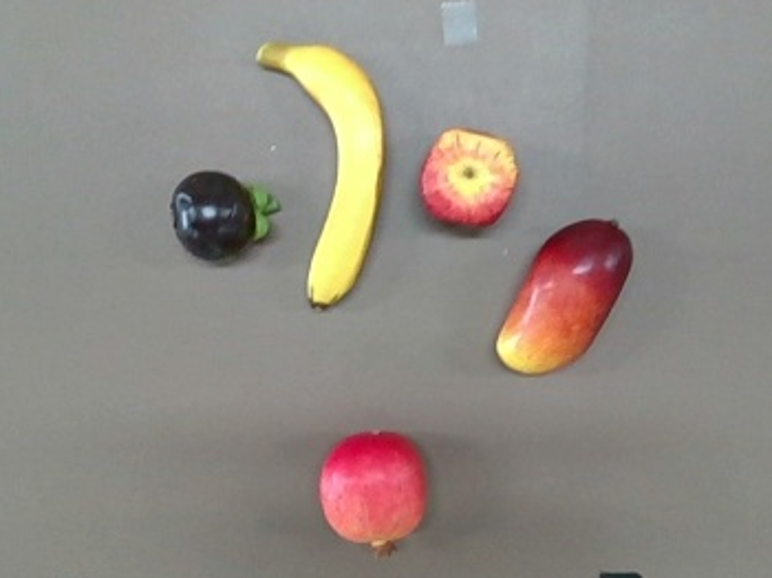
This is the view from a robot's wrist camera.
Interpolating halfway from the long red fruit near 563,298 toward the round red fruit near 373,488, is the new point to the right or left of where you started? -> Left.
When shrinking the frame from the left edge only, which survives the crop longest, the long red fruit near 563,298 or the round red fruit near 373,488? -> The long red fruit.
Which side of the yellow banana, right or left in the image, would need padding to protect it from a sideways knock against the red-yellow apple? -> Right.
With image x growing to the right, if the target is the red-yellow apple and the gripper is at the yellow banana, is the error (target x minus gripper x) positive or negative? -> Positive.
